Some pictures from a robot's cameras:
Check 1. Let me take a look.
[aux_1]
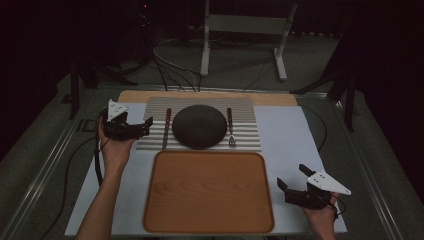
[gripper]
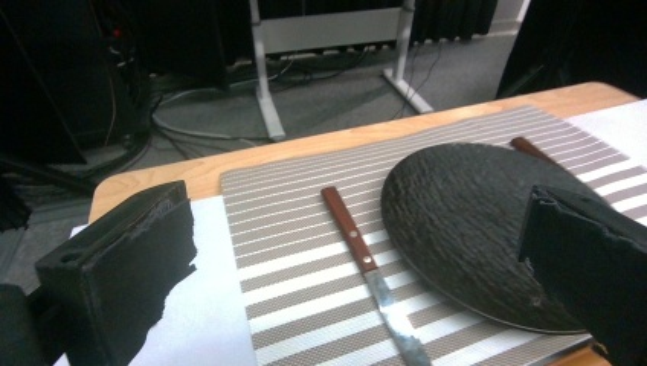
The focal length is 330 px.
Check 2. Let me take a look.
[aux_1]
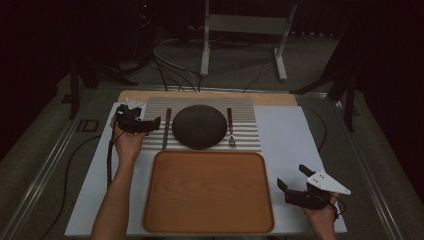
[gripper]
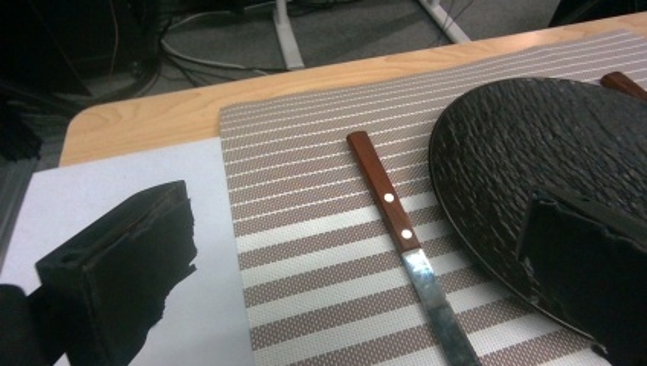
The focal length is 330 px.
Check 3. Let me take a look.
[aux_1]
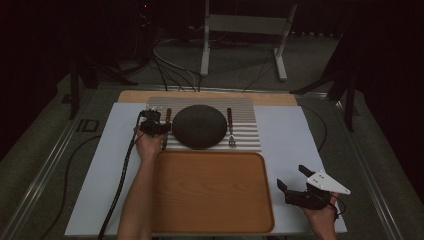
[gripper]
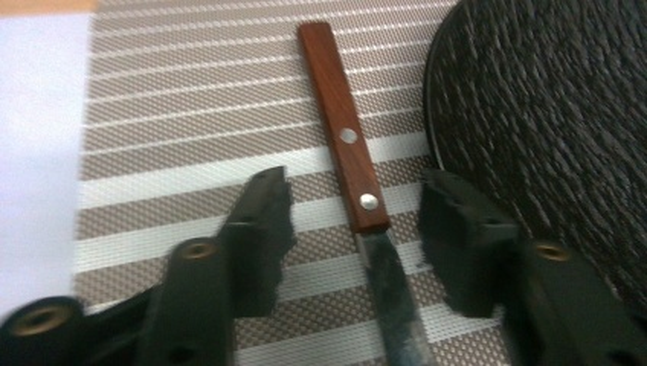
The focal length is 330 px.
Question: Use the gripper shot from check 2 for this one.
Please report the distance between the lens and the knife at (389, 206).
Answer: 21.0 centimeters.

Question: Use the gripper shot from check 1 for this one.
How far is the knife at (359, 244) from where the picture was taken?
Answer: That's 27.8 centimeters.

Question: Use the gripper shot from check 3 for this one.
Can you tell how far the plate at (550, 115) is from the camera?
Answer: Maybe 13.8 centimeters.

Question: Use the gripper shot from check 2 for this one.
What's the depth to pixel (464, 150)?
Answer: Somewhere near 22.9 centimeters.

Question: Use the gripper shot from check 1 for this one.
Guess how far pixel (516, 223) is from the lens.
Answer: I'd estimate 29.8 centimeters.

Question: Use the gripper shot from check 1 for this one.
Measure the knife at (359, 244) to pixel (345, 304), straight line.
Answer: Just about 5.1 centimeters.

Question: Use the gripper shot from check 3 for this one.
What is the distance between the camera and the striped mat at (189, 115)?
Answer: The depth is 13.7 centimeters.

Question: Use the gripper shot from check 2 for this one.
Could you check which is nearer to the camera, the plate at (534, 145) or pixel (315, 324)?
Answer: Pixel (315, 324).

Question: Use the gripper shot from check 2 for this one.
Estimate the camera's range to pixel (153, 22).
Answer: Around 145.7 centimeters.

